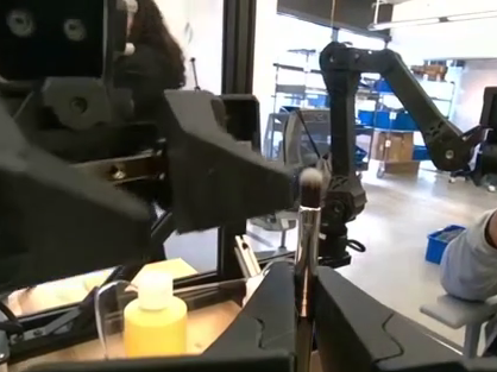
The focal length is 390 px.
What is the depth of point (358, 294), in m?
0.084
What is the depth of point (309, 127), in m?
1.999
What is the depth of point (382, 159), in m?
5.679
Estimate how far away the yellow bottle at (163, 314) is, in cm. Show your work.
Real span ~ 4.8 cm
Edge pixels: (124, 314), (186, 314)
Span in pixels = 186 - 124 = 62 px
Distance = focal length * real span / span in pixels = 390 * 4.8 / 62 = 30.2 cm
